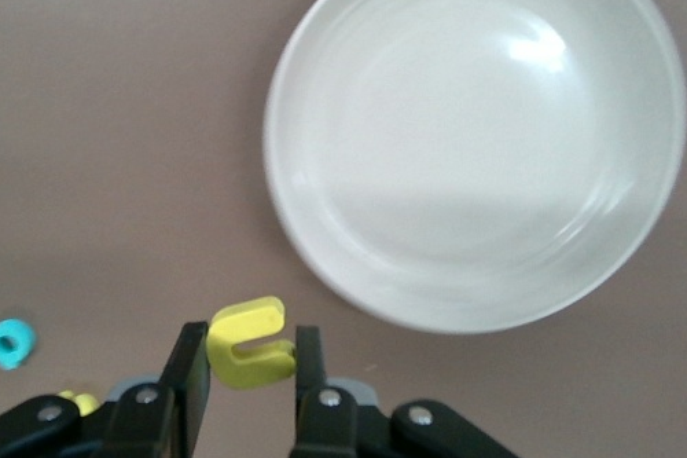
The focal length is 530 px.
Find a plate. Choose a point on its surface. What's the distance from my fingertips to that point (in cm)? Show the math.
Where the fingertips would meet: pixel (254, 358), depth ≈ 16.4 cm
Plate: pixel (476, 107), depth ≈ 27.2 cm
Ahead = object depth − fingertip depth = 27.2 − 16.4 = 10.8 cm
Right of the fingertips ≈ 10.7 cm
Down from the fingertips ≈ -8.9 cm
Distance = √(ahead² + right² + down²) = √(10.8² + 10.7² + (-8.9)²) = 17.6 cm
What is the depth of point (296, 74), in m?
0.259
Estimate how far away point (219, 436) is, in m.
0.317
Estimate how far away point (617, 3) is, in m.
0.246
